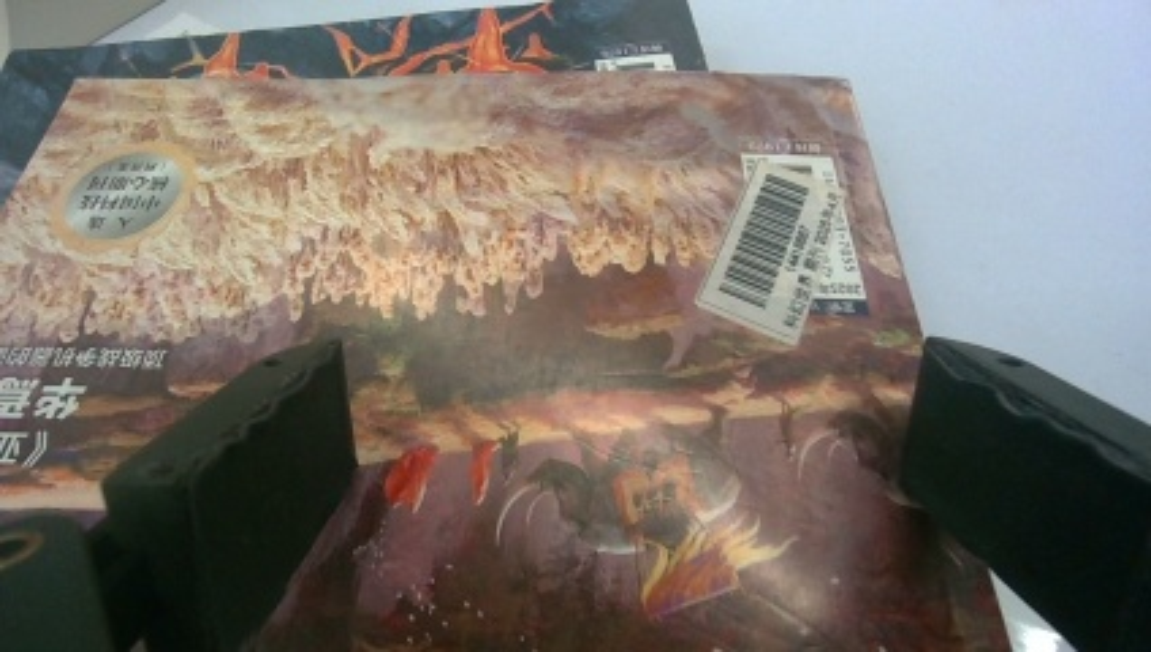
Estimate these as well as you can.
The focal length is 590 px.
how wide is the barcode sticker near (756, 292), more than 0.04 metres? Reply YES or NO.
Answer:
NO
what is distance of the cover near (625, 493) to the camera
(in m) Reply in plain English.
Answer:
Close to 0.095 metres.
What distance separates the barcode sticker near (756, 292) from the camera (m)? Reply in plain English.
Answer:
Somewhere near 0.111 metres.
